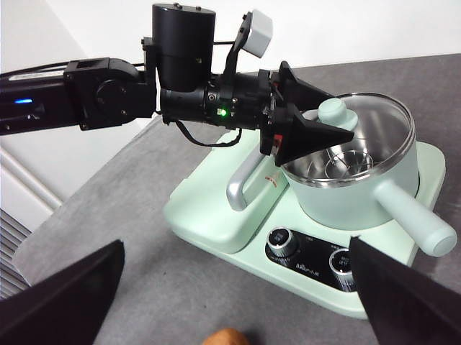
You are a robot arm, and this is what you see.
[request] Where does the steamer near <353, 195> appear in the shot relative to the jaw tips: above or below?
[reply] In the shot, the steamer near <353, 195> is above the jaw tips.
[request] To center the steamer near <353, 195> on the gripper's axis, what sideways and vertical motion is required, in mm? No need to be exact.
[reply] It's 122 millimeters to the right and 75 millimeters down in the gripper's frame.
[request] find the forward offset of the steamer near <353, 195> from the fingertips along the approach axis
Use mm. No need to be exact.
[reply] Roughly 206 millimeters.
